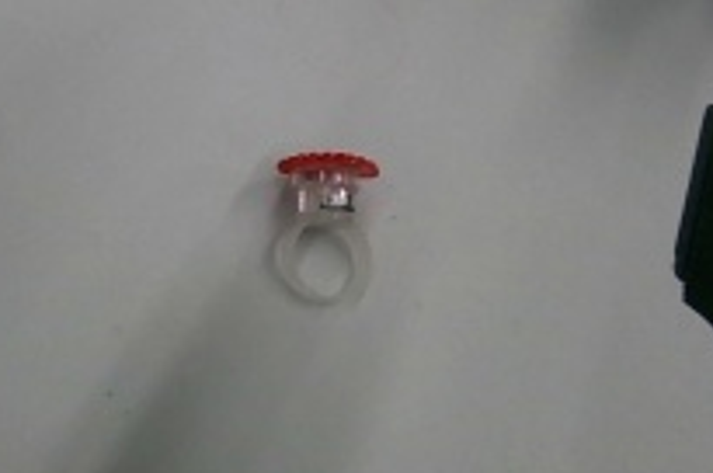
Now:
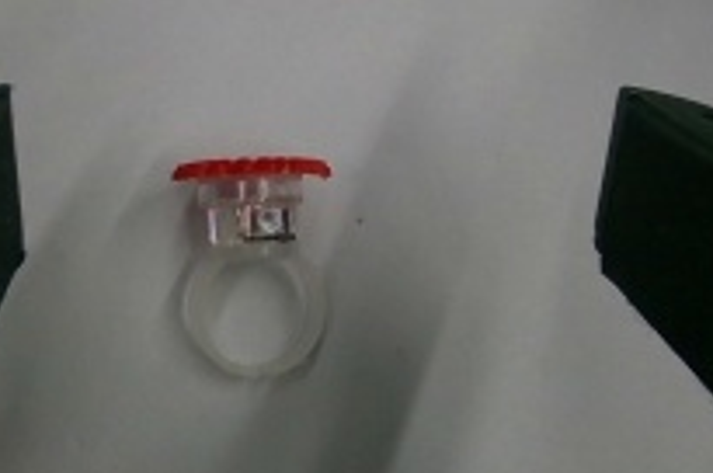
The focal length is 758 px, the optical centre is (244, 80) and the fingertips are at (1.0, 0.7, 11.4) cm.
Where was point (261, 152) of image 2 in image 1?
[338, 149]
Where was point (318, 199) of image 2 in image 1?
[369, 192]
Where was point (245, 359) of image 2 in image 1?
[319, 292]
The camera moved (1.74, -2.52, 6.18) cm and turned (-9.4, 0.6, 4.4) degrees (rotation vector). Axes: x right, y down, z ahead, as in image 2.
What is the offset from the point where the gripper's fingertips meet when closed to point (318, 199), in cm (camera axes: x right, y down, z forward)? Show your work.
Match in image 1: (369, 192)
Lens distortion: small
Without the rotation = (369, 192) rotated by (9.4, -0.6, -4.4) degrees = (363, 57)
Parallax in y = 57 - 199 = -142 px
Pixels from centre = 57 - 80 = -23 px
Depth = (focal length * move down - pixels from centre * move ahead) / parallax = (758 * (-2.52) - (-23) * 6.18) / (-142) = (-1910.16 - (-142.14)) / (-142) = -1768.02 / (-142) = 12.5 cm
Right of the camera = (x - centre x) * depth / focal length = (318 - 244) * 12.5 / 758 = 1.2 cm
Down from the camera = (y - centre y) * depth / focal length = (199 - 80) * 12.5 / 758 = 2.0 cm
From the fingertips = (right, down, depth) - fingertips = (1.2, 2.0, 12.5) - (1.0, 0.7, 11.4) = (0.2, 1.3, 1.1) cm
Between the fingers? maybe
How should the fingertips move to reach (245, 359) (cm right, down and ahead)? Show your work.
Match in image 1: (319, 292)
Lens distortion: small
Without the rotation = (319, 292) rotated by (9.4, -0.6, -4.4) degrees = (320, 157)
Parallax in y = 157 - 359 = -202 px
Pixels from centre = 157 - 80 = 77 px
Depth = (focal length * move down - pixels from centre * move ahead) / parallax = (758 * (-2.52) - 77 * 6.18) / (-202) = (-1910.16 - 475.86) / (-202) = -2386.02 / (-202) = 11.8 cm
Right of the camera = (x - centre x) * depth / focal length = (245 - 244) * 11.8 / 758 = 0.0 cm
Down from the camera = (y - centre y) * depth / focal length = (359 - 80) * 11.8 / 758 = 4.3 cm
From the fingertips = (right, down, depth) - fingertips = (0.0, 4.3, 11.8) - (1.0, 0.7, 11.4) = (-1.0, 3.6, 0.4) cm
Between the fingers? no
